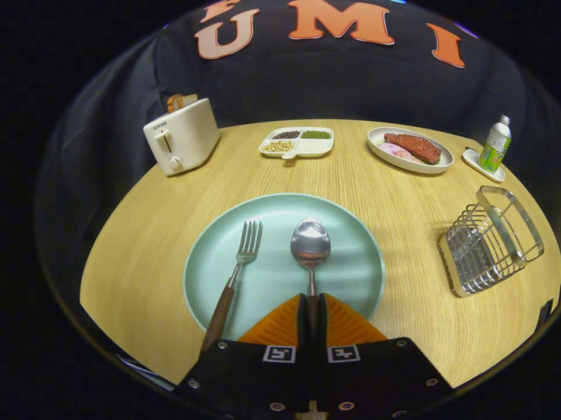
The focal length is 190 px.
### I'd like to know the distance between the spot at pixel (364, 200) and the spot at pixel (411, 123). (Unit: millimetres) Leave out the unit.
571

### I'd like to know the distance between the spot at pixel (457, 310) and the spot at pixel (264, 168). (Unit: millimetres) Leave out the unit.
395

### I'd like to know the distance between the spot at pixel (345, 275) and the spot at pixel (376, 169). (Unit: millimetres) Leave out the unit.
236

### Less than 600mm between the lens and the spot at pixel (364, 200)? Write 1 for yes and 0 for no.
1

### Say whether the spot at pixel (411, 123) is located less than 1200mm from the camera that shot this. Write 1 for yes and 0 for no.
1

